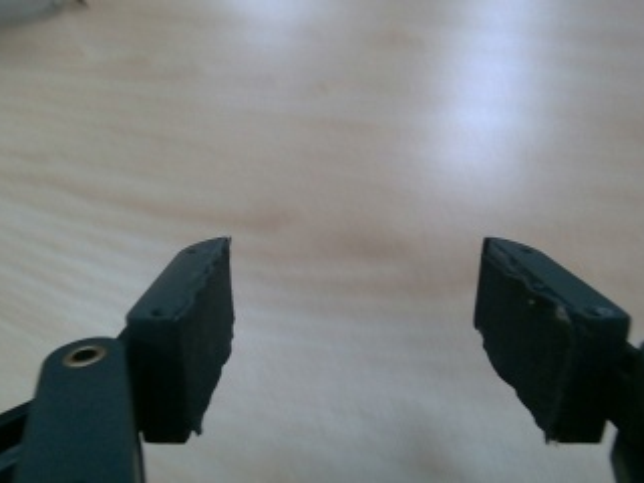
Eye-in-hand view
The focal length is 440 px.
The distance from the camera to the spot at pixel 425,421 is 13.6 centimetres.
The camera sees the spot at pixel 558,260 at a depth of 17.0 centimetres.
The camera is separated from the spot at pixel 375,166 by 20.7 centimetres.
Comparing the spot at pixel 608,214 and the spot at pixel 620,61, the smaller distance from the camera belongs to the spot at pixel 608,214.
